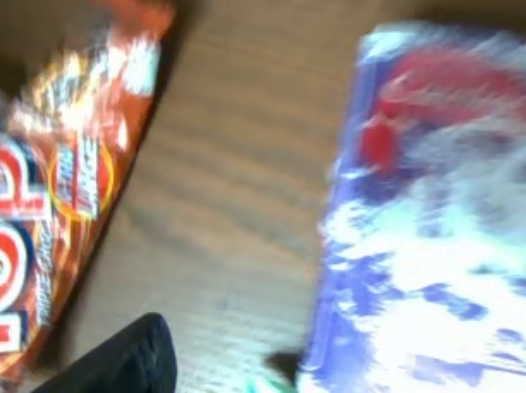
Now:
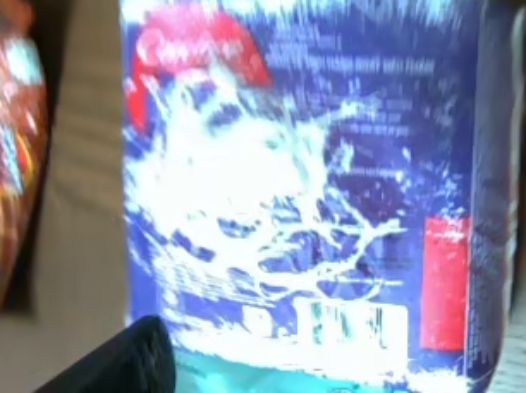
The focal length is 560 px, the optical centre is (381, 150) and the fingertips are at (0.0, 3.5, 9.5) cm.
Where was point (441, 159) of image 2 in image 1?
out of view
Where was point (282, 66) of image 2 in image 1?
out of view
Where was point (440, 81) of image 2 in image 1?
out of view
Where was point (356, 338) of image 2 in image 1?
out of view
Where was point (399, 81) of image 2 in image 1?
out of view
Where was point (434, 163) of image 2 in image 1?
out of view
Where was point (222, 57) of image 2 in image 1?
[508, 110]
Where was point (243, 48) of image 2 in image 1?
out of view
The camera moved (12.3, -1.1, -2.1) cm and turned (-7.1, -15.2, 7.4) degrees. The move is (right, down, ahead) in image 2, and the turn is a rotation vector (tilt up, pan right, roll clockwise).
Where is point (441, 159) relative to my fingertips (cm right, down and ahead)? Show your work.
Match in image 1: out of view, so can't triangulate
Depth ≈ 15.5 cm
Right of the camera = (x - centre x) × depth / focal length = (441 - 381) × 15.5 / 560 = 1.7 cm
Down from the camera = (y - centre y) × depth / focal length = (159 - 150) × 15.5 / 560 = 0.2 cm
Offset = (right, down, depth) - fingertips = (1.7, 0.2, 15.5) - (0.0, 3.5, 9.5) = (1.7, -3.3, 6.0) cm
Between the fingers? no
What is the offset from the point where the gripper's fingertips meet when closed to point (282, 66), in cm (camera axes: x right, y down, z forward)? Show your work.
Match in image 1: out of view, so can't triangulate
Depth ≈ 16.4 cm
Right of the camera = (x - centre x) × depth / focal length = (282 - 381) × 16.4 / 560 = -2.9 cm
Down from the camera = (y - centre y) × depth / focal length = (66 - 150) × 16.4 / 560 = -2.5 cm
Offset = (right, down, depth) - fingertips = (-2.9, -2.5, 16.4) - (0.0, 3.5, 9.5) = (-2.9, -6.0, 6.9) cm
Between the fingers? no
